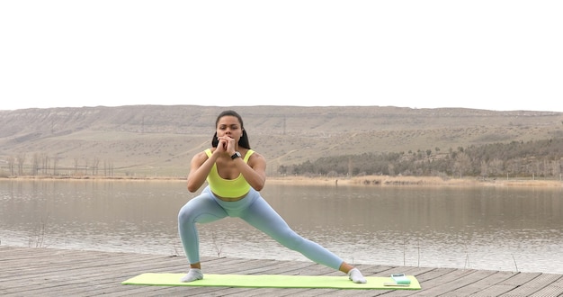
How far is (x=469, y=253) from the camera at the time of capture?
19.0 m

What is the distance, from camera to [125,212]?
102 ft

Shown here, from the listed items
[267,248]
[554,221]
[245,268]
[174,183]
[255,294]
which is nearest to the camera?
[255,294]

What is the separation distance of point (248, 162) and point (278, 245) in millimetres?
12581

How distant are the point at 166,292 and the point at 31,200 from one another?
36.0 m

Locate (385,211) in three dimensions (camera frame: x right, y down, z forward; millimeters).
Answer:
(4869, 2930, 34312)

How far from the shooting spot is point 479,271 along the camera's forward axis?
285 inches

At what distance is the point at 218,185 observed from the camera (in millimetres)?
6254

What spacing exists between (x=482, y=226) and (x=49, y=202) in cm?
2235

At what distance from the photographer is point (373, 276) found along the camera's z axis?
692 cm

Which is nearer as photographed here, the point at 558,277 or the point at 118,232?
the point at 558,277

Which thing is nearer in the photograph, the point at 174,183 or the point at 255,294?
the point at 255,294

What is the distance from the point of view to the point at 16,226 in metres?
24.3

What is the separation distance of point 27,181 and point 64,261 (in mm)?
73066

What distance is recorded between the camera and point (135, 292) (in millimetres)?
6023

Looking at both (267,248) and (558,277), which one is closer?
(558,277)

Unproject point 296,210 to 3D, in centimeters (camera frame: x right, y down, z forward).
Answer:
(69, 287, 3416)

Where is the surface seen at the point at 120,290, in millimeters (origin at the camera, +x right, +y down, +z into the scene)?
(-1341, 1183, 6113)

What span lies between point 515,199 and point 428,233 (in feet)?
80.4

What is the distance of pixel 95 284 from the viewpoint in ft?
20.8

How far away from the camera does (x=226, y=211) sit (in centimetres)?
647

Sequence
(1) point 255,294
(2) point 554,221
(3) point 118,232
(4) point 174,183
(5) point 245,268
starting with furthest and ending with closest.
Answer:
(4) point 174,183
(2) point 554,221
(3) point 118,232
(5) point 245,268
(1) point 255,294

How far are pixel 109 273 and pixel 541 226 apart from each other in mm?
23384
